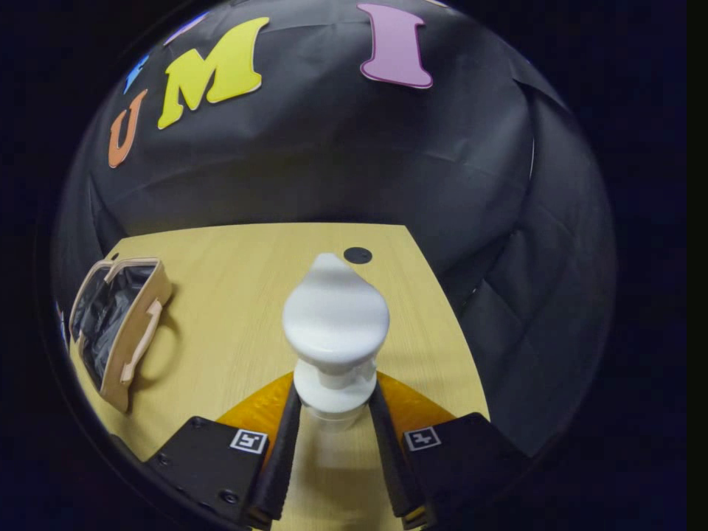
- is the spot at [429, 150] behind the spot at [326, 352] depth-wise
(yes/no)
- Yes
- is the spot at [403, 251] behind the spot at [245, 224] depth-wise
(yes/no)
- No
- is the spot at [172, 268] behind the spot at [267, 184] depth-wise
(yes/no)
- No
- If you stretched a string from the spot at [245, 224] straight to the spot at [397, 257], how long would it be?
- 41.7 cm or so.
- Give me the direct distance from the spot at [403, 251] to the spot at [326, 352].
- Somewhere around 43.1 cm.
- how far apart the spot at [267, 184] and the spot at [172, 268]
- Just about 31.6 cm.
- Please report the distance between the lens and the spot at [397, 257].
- 46.4 cm.
